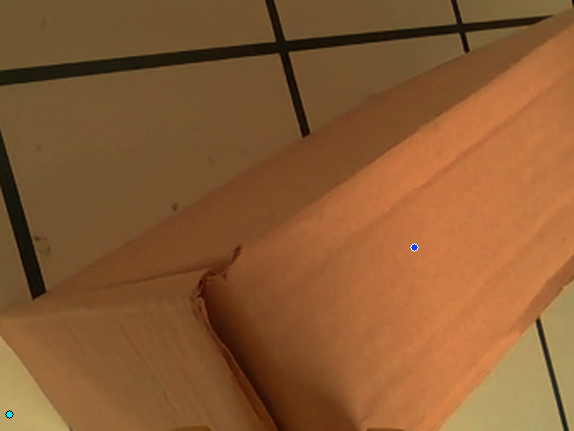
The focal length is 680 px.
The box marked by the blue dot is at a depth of 104 mm.
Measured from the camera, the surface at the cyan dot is 161 mm away.
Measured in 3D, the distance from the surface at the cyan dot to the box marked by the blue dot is 112 mm.
